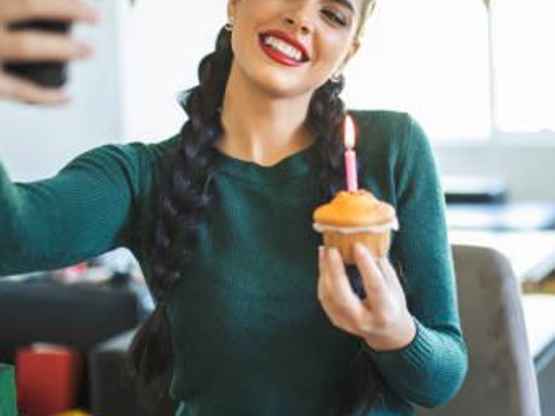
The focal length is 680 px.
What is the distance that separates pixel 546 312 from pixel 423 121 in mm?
4798

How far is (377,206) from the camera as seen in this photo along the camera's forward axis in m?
0.80

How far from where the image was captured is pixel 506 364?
1.32m

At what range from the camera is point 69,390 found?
2.66m

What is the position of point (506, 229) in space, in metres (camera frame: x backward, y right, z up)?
(-4.16, 1.43, -0.13)

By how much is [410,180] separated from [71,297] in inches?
78.4

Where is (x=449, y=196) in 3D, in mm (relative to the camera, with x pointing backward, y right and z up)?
(-5162, 1329, 88)

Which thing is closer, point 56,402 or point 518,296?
point 518,296

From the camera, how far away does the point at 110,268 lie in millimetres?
2990

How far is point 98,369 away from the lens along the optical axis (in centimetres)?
216

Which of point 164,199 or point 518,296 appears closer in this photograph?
point 164,199

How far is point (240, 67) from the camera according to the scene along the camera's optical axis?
112cm

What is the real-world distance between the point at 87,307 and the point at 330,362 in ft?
5.99

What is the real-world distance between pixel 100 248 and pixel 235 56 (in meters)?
0.38

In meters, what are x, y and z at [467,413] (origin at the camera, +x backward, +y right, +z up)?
(-1.38, 0.39, -0.42)

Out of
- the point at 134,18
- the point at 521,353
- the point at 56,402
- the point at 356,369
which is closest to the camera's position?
the point at 356,369

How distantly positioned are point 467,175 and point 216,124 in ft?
17.9

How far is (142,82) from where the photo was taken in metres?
4.54

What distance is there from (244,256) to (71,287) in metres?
1.90

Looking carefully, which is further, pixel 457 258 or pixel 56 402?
pixel 56 402

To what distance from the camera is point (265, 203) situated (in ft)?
3.72

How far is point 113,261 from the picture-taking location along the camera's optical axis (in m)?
3.09

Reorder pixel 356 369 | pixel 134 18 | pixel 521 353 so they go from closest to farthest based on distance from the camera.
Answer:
1. pixel 356 369
2. pixel 521 353
3. pixel 134 18
